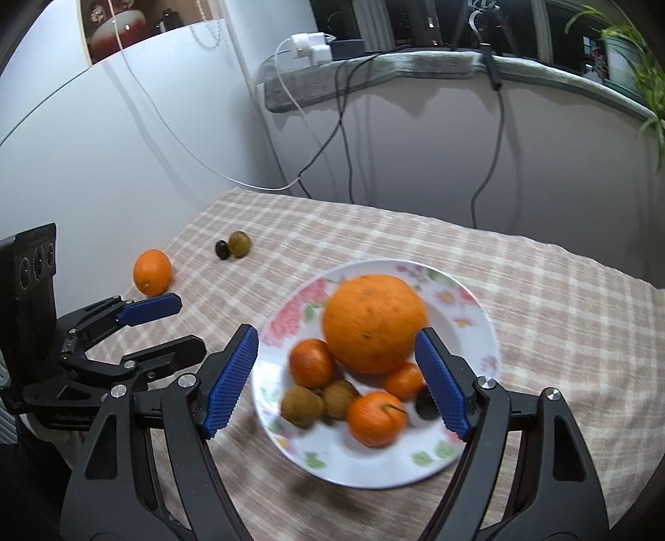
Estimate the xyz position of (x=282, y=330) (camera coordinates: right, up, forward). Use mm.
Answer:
(-44, -56, 205)

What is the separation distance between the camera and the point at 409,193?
47.4 centimetres

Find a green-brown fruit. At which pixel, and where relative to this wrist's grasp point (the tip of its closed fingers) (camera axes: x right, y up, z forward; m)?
(240,244), offset (-0.127, 0.061, 0.198)

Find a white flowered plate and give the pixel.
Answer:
(473,328)

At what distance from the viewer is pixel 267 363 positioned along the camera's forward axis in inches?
7.26

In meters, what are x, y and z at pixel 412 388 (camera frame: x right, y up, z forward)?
(0.053, -0.084, 0.152)

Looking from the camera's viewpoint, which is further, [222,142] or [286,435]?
[222,142]

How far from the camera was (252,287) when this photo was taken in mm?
290

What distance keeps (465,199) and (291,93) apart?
395 millimetres

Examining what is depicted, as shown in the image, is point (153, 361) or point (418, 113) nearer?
point (153, 361)

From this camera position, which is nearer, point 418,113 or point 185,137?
point 418,113

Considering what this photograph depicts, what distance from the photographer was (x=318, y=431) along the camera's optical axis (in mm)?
149

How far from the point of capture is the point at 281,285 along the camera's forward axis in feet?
0.920

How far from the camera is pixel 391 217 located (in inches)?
12.55

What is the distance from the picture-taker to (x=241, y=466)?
5.75 inches

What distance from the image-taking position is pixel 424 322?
0.516ft

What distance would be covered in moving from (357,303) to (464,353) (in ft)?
0.291

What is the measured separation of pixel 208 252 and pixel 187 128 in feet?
0.878

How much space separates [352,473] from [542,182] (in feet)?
1.471
